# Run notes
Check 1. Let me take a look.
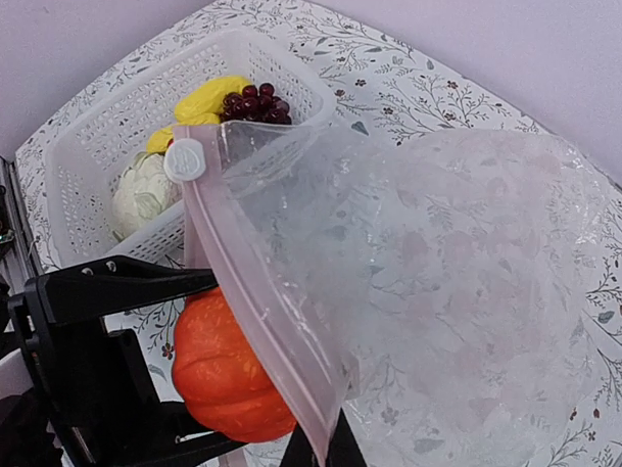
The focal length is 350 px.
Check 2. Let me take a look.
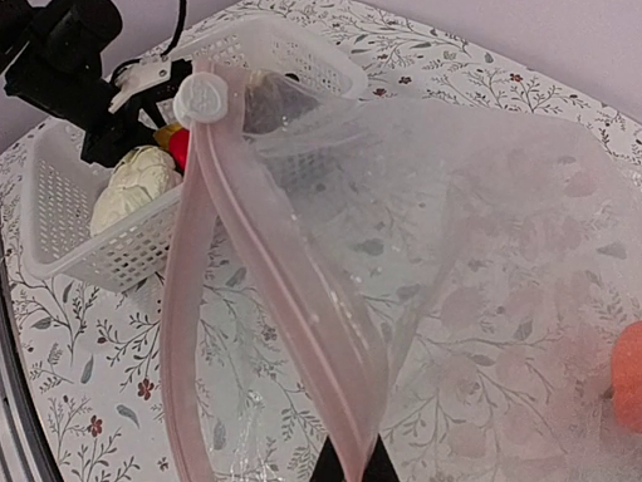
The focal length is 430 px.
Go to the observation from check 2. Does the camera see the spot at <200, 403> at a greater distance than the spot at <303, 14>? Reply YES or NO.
NO
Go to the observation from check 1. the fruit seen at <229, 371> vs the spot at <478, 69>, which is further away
spot at <478, 69>
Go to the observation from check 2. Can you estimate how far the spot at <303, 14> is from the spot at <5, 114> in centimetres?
61.6
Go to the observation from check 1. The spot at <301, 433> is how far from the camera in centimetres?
7.3
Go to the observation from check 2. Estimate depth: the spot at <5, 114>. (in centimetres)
66.4
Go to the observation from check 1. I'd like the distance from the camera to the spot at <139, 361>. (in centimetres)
17.2
